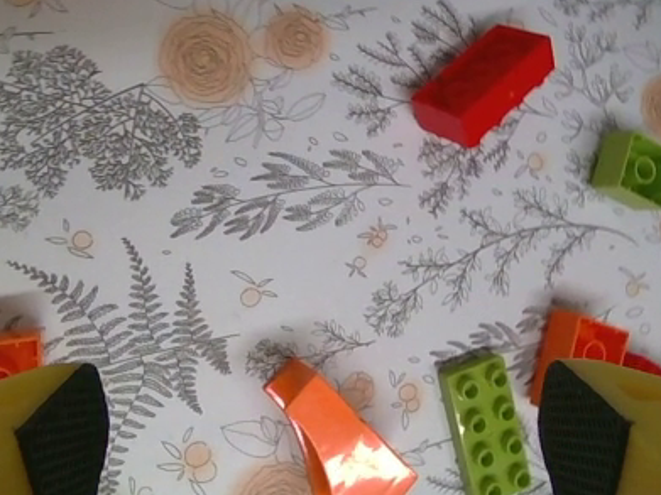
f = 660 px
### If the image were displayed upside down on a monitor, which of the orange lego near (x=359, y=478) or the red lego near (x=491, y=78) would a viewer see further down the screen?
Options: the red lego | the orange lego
the red lego

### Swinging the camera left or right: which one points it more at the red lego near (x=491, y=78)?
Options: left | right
right

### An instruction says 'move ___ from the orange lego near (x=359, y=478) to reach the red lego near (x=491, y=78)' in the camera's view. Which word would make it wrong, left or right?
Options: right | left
left

